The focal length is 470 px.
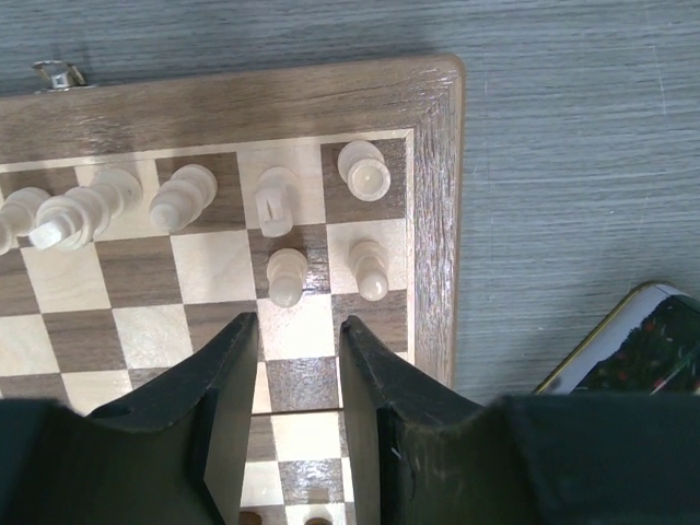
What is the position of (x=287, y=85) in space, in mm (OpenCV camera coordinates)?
(-22, -61, 163)

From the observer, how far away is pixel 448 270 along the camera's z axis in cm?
19.4

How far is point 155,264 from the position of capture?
18.3 centimetres

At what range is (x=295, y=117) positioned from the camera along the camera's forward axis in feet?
0.549

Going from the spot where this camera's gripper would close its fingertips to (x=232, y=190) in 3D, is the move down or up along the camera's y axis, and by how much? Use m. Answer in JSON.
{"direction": "up", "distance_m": 0.047}

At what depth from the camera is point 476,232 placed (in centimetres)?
21.6

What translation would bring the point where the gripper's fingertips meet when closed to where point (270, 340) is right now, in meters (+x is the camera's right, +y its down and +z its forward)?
(-0.017, 0.014, 0.051)

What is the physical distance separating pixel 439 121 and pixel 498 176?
4.9cm

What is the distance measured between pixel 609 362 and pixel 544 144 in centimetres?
10.3

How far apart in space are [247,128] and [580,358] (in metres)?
0.189

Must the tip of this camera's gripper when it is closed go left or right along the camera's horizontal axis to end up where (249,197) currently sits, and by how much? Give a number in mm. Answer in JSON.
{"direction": "left", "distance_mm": 21}

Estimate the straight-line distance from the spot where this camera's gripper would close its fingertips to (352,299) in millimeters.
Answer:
51

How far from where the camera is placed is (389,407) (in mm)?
74

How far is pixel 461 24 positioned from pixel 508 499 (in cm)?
18.6

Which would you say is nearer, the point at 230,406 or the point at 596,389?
the point at 230,406

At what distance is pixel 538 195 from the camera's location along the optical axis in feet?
0.696

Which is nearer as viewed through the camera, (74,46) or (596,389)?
(74,46)

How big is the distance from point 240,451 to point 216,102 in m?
0.117

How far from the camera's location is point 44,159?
0.539ft

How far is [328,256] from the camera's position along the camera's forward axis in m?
0.188

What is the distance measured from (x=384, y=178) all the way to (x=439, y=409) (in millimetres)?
87

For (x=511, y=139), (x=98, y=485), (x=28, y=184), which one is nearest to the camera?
(x=98, y=485)

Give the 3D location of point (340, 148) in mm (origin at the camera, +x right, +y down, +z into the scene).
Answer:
(-4, -42, 173)

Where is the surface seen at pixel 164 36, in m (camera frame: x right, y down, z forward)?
(-0.071, -0.087, 0.176)

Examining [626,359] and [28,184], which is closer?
[28,184]

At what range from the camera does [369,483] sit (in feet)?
0.266

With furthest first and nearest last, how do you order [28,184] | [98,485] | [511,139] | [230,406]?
[511,139]
[28,184]
[230,406]
[98,485]
